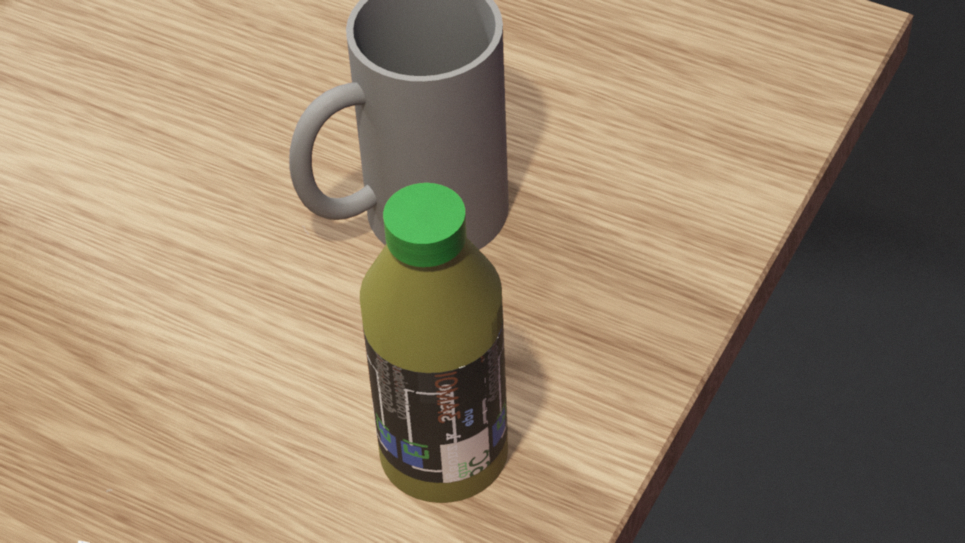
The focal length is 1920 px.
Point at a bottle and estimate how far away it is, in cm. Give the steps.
Location: (435, 350)
Opposite edges: (365, 346), (503, 339)
Size in pixels = sqrt((503 - 365)^2 + (346 - 339)^2) = 138 px
True size ≈ 5.3 cm
Distance from the camera = focal length * true size / size in pixels = 1920 * 5.3 / 138 = 73.7 cm
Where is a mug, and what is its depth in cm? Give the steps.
Location: (418, 111)
Opposite edges: (296, 124), (505, 124)
Size in pixels = 505 - 296 = 209 px
True size ≈ 9.3 cm
Distance from the camera = focal length * true size / size in pixels = 1920 * 9.3 / 209 = 85.4 cm
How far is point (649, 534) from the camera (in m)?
1.821
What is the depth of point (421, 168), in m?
0.836
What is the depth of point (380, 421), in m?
0.775
